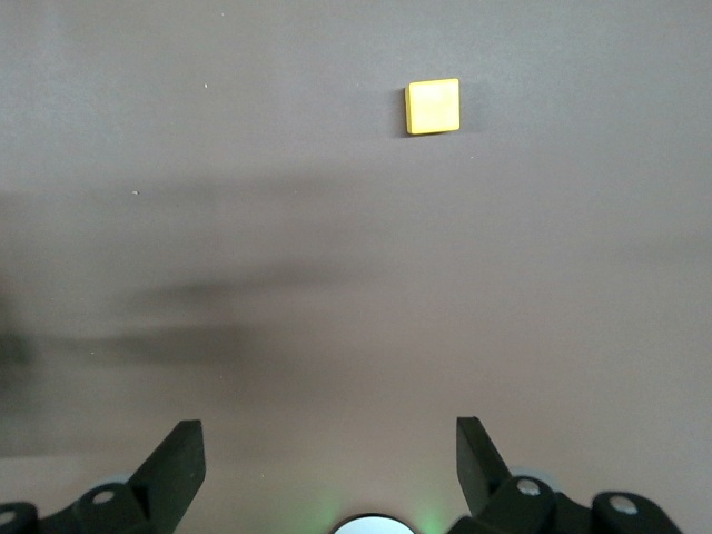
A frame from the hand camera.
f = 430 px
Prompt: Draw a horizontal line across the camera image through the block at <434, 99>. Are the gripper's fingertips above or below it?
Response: The gripper's fingertips appear below the block at <434, 99> in the camera image.

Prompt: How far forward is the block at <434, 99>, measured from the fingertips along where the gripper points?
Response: Approx. 30.5 cm.

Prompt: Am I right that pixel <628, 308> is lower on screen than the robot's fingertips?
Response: No.

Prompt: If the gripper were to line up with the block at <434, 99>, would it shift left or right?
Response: From what I can see, right.

